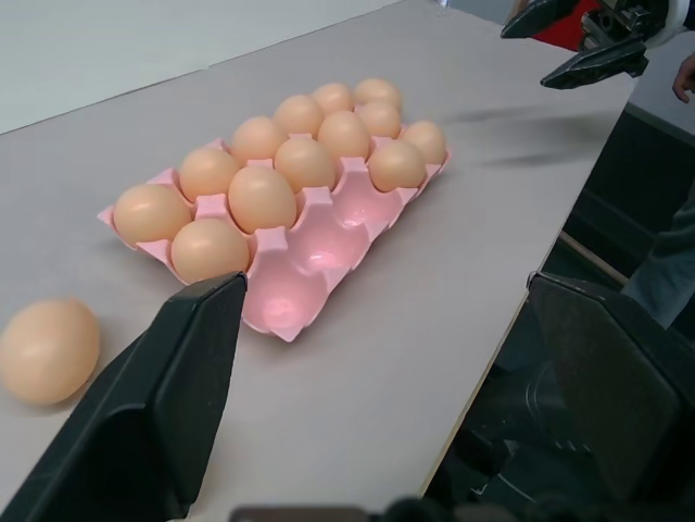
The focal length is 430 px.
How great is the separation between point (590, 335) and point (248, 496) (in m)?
0.16

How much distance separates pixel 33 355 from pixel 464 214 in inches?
11.20

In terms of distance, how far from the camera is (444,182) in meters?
0.36

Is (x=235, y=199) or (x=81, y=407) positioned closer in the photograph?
(x=81, y=407)

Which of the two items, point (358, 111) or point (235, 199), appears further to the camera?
point (358, 111)

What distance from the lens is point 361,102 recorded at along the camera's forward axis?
1.287 feet

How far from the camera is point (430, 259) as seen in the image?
29.8cm

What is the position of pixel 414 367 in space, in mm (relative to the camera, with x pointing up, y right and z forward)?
(-58, 36, 236)

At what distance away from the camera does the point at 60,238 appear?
10.11 inches

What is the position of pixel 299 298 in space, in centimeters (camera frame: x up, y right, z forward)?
(-2.0, -2.7, 23.4)

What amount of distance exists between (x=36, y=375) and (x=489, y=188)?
1.085 ft

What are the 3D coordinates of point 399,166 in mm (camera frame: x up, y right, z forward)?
(63, 34, 285)

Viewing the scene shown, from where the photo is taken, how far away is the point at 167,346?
67 millimetres

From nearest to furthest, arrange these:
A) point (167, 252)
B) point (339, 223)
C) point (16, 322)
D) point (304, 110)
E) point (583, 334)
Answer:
point (583, 334), point (16, 322), point (167, 252), point (339, 223), point (304, 110)

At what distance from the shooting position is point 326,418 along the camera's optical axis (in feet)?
0.68

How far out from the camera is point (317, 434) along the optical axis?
202 millimetres

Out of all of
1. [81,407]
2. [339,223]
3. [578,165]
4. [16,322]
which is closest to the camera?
[81,407]

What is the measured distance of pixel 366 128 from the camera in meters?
0.32

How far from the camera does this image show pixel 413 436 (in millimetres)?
211

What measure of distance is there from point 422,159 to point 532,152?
170 mm

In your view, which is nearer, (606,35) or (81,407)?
(81,407)

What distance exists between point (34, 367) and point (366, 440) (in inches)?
5.80

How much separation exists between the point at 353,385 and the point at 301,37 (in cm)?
46.2
